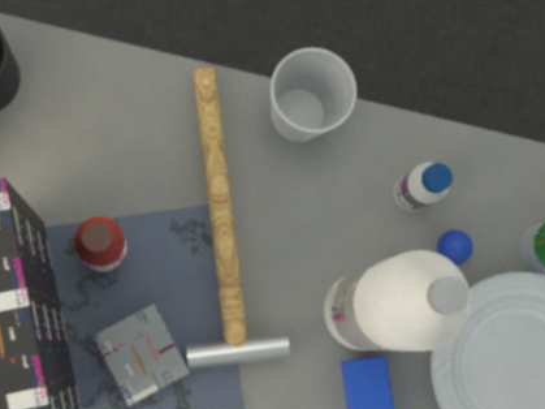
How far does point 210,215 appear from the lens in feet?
3.32

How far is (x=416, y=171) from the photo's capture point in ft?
3.24

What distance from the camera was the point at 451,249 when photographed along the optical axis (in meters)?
1.02

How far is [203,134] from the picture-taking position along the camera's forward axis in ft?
3.34

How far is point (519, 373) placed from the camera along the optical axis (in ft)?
3.42

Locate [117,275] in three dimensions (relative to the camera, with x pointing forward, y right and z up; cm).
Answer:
(100.2, -17.0, -7.8)

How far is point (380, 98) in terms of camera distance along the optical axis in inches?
75.81

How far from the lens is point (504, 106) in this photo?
6.423 feet

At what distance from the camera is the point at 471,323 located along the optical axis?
1038 millimetres

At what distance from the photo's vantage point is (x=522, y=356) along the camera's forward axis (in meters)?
1.04

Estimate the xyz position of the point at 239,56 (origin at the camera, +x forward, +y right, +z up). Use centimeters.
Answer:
(190.1, -6.7, 30.4)
